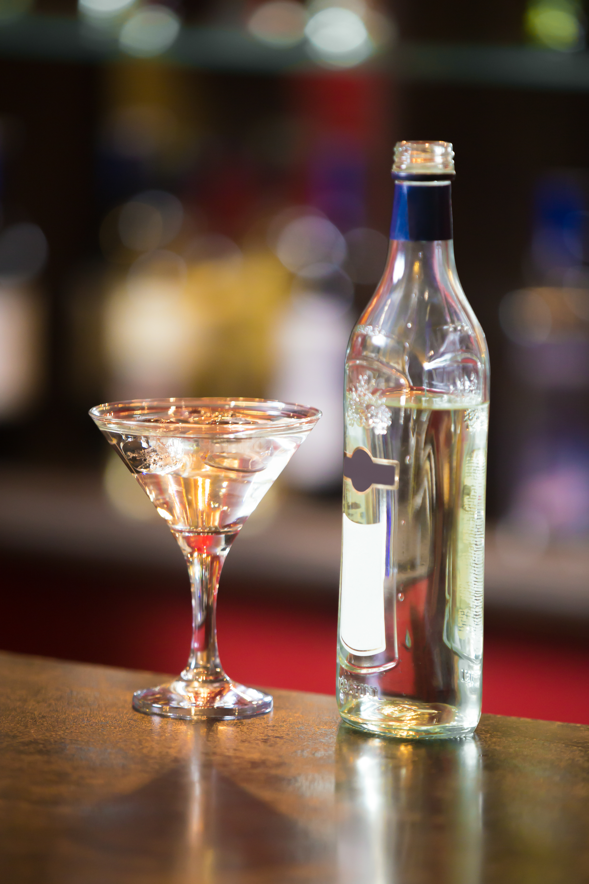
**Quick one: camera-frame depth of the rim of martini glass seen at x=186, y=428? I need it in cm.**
77.9

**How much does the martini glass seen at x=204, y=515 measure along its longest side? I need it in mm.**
144

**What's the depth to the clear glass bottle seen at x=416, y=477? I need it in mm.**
771

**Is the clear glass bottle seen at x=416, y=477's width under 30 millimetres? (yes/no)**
No.

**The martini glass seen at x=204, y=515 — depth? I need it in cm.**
80.2

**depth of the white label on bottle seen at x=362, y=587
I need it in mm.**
779

